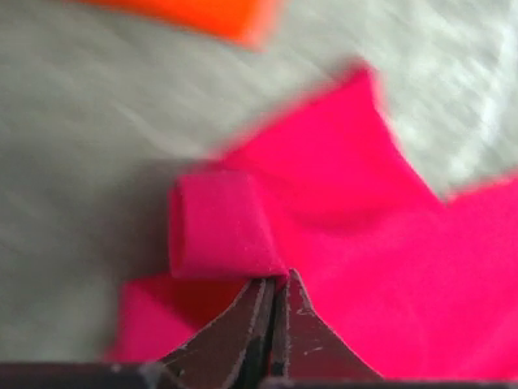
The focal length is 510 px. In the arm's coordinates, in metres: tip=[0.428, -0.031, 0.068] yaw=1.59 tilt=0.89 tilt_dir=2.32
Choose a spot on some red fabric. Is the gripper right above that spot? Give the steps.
Red fabric: at (486, 286)
Going straight down, the gripper lands at: (189, 232)
Offset right in the image ≈ 0.229 m
Offset up in the image ≈ -0.098 m
Image right, in the arm's axes = (cos(yaw), sin(yaw)) = (cos(1.59), sin(1.59)) = (-0.019, 1.000)
Image up, in the arm's axes = (-sin(yaw), cos(yaw)) = (-1.000, -0.019)
Move = offset right · image right + offset up · image up = 0.229 · (-0.019, 1.000) + (-0.098) · (-1.000, -0.019) = (0.094, 0.231) m
Target = tip + move = (0.428, -0.031) + (0.094, 0.231) = (0.522, 0.200) m
Length of the move = √(0.094² + 0.231²) = 0.249 m
Lined up (within 0.02 m)? 0.249 ≥ 0.02, so no
